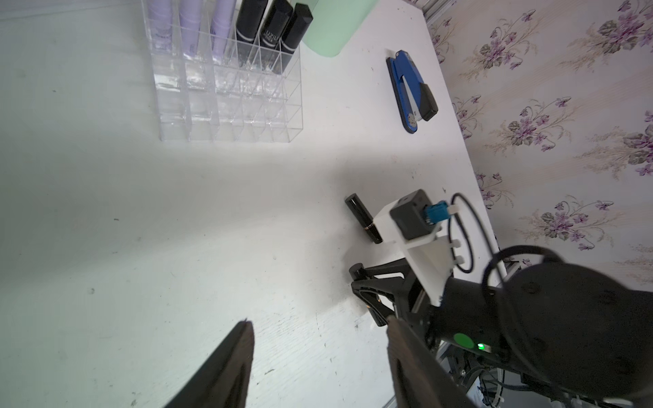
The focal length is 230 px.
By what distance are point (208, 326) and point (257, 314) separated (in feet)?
0.156

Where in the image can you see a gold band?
(368, 226)

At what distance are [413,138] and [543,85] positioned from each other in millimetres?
378

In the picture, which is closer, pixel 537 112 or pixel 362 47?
pixel 362 47

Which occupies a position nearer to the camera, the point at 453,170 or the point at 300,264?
the point at 300,264

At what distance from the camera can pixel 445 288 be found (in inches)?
8.57

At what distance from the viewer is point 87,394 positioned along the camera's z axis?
0.169 metres

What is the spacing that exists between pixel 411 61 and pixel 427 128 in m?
0.138

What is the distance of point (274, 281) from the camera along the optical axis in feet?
0.851

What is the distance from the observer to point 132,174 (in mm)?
211

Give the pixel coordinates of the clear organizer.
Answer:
[227, 89]

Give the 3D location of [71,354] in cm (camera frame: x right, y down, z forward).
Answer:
(-18.5, 10.6, 16.9)

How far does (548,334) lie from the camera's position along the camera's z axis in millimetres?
126

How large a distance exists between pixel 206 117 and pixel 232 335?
23.7 centimetres

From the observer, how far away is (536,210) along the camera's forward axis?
1.946 feet

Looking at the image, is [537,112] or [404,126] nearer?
[404,126]

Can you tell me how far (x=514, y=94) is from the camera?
593mm

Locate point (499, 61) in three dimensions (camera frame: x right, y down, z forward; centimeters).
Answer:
(47.1, -34.8, 60.6)

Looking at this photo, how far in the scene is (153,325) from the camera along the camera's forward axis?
0.645ft
